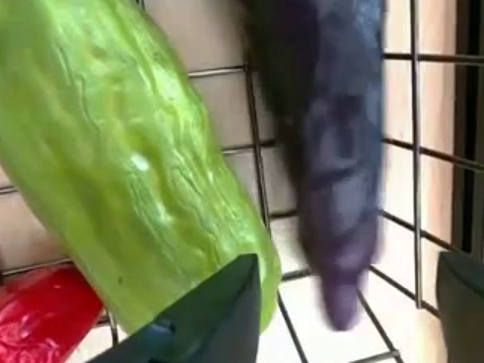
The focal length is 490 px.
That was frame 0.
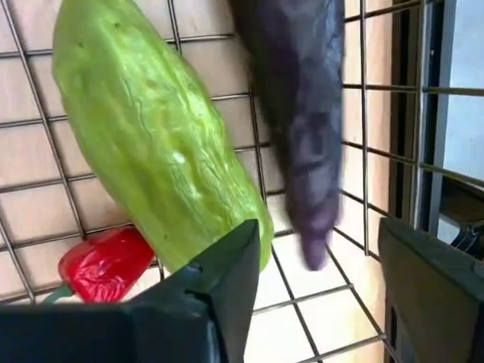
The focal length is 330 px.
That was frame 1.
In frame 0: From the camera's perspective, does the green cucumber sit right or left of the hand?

left

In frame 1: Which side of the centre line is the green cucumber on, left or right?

left

